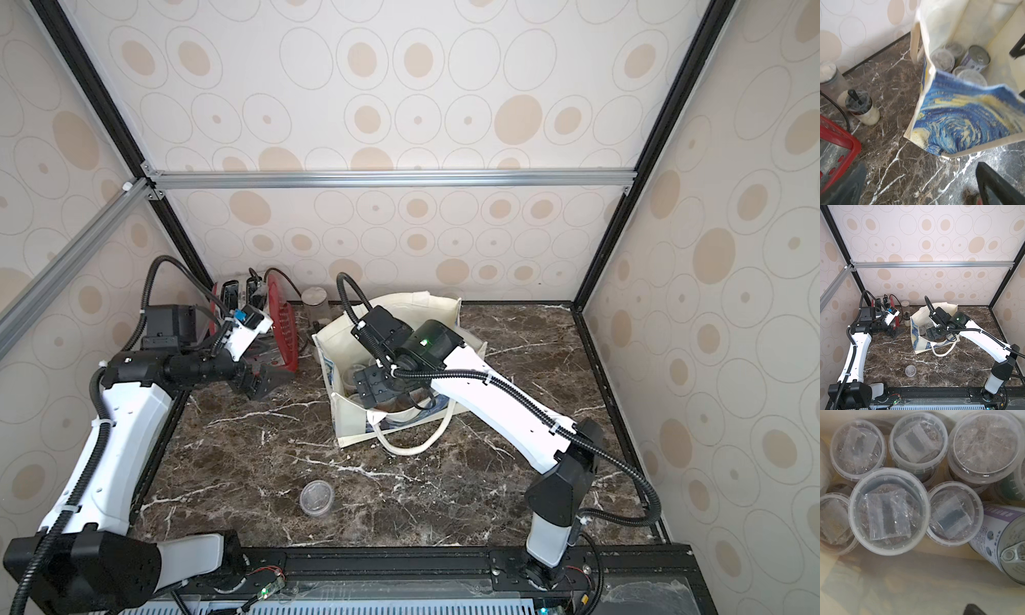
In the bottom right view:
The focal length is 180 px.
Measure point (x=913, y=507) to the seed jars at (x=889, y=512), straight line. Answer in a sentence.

The estimated distance from the seed jars at (x=889, y=512) to point (x=913, y=507) is 2.1 cm.

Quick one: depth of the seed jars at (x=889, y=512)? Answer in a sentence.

Along the camera's viewing axis, the seed jars at (x=889, y=512) is 15.0 cm out.

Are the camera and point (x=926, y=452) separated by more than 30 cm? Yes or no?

no

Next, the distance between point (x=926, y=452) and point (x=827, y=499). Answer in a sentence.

The distance from point (x=926, y=452) to point (x=827, y=499) is 12.6 cm.

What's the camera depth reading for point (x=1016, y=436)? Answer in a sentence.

Point (x=1016, y=436) is at a depth of 22.5 cm.

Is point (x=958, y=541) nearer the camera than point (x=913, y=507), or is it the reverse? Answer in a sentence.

Between point (x=958, y=541) and point (x=913, y=507), the one that comes first in depth is point (x=913, y=507).

